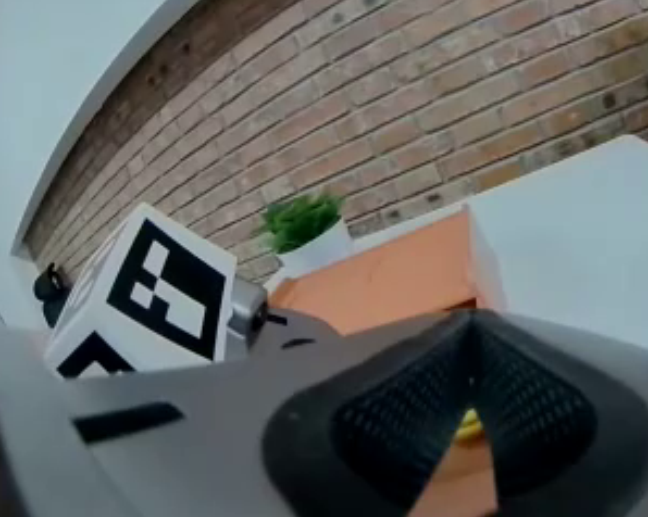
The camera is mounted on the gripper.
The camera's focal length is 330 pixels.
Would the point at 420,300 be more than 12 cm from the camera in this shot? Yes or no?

Yes

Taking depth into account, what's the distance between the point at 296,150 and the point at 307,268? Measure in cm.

My estimate is 46.3 cm.

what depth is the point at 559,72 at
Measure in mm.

It's 457 mm away.

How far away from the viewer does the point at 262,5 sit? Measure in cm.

Depth: 70.0 cm.

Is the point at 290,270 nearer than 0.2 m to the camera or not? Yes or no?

No

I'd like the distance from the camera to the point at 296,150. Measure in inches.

The camera is 33.3 in from the point at 296,150.

